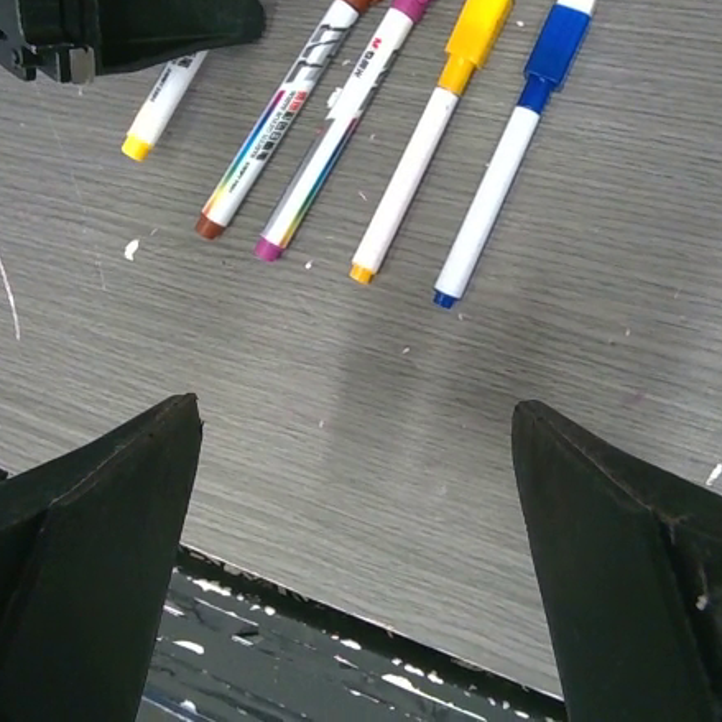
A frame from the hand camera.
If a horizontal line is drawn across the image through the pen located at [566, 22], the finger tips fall below it.
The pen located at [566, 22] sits 14.5 cm from the gripper's fingertips.
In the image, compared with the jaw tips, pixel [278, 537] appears lower.
